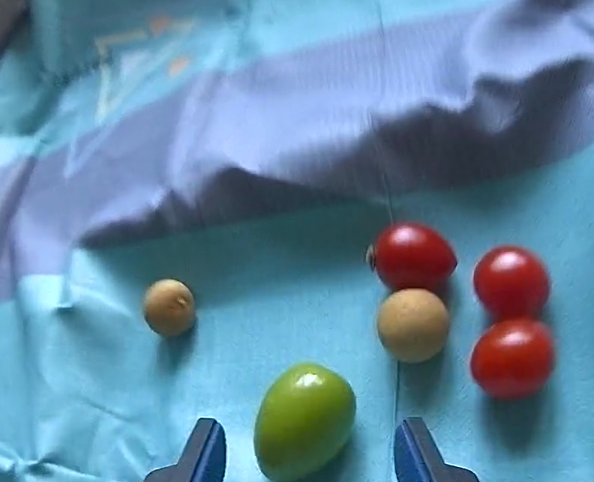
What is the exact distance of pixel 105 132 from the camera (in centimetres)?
37.8

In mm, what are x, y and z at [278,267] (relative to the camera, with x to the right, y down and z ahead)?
(-8, 12, 211)

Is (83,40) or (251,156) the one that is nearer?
(251,156)

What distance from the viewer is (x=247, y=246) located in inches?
8.59

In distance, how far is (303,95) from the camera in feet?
0.904

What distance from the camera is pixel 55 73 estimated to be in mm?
461

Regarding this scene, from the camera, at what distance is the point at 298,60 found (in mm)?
299

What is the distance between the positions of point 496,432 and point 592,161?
4.24 inches

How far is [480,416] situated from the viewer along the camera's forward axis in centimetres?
14.4

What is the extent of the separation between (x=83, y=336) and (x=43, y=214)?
0.587 ft

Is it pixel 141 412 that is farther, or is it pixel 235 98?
pixel 235 98

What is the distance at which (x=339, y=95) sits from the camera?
0.854ft

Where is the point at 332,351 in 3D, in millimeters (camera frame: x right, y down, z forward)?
(14, 45, 184)

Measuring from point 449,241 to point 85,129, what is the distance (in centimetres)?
36.1

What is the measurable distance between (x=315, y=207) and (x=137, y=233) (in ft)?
0.331

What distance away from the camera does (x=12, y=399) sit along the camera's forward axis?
257mm

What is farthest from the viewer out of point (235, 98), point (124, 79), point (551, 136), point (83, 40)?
point (83, 40)

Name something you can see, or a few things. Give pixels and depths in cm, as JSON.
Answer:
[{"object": "green fruit", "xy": [304, 423], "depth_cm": 14.2}]
